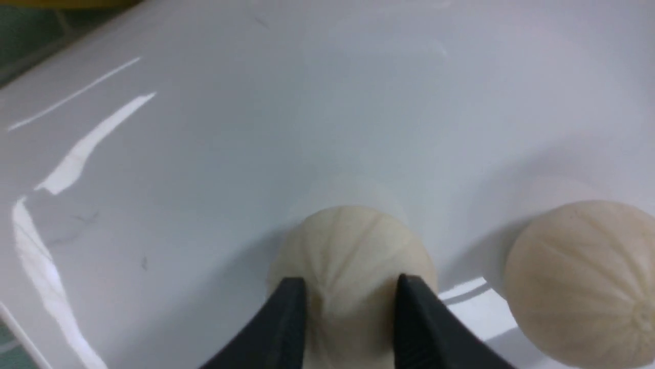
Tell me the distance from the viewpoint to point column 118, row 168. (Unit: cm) 14.6 centimetres.
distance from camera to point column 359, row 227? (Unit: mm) 126 millimetres.
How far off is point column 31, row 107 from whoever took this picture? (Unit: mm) 129 millimetres.
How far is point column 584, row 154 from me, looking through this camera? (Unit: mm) 151 millimetres.
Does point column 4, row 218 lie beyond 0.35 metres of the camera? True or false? False.
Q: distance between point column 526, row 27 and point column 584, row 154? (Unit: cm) 4.6 centimetres.
